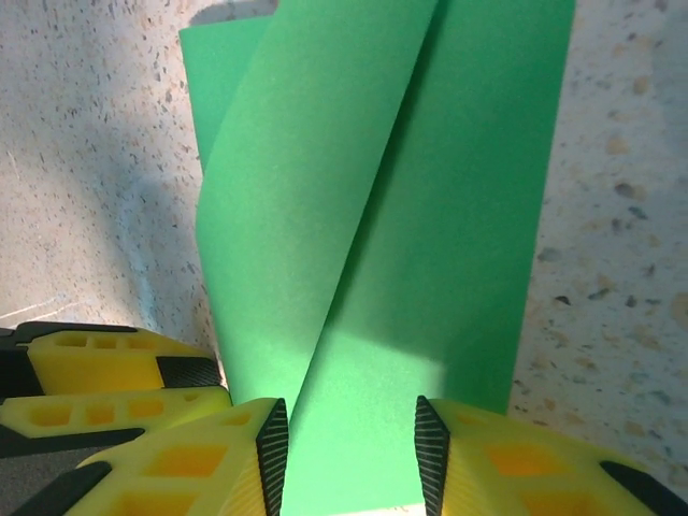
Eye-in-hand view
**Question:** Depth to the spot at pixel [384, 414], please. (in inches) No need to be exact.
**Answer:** about 4 in

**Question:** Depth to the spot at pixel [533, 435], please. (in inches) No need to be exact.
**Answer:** about 3 in

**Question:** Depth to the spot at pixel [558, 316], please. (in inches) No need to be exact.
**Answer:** about 3 in

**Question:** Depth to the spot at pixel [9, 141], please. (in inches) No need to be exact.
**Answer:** about 10 in

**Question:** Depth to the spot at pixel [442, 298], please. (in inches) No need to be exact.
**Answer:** about 3 in

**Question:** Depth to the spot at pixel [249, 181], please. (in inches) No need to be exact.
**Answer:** about 4 in

